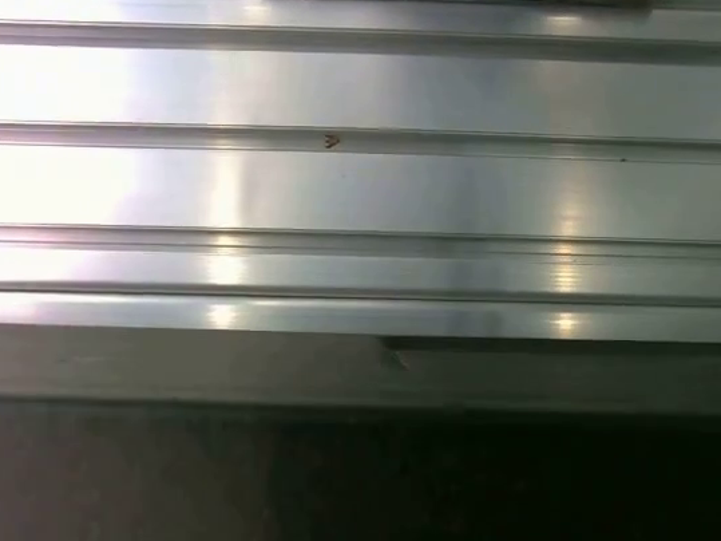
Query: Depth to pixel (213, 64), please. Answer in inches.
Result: approximately 8.4 in
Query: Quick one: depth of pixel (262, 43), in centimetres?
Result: approximately 21.3 cm
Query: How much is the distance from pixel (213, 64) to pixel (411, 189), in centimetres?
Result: approximately 9.2 cm
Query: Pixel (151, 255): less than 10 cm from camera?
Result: no
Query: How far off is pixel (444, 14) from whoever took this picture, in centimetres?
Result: approximately 21.1 cm
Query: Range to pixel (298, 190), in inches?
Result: approximately 8.3 in
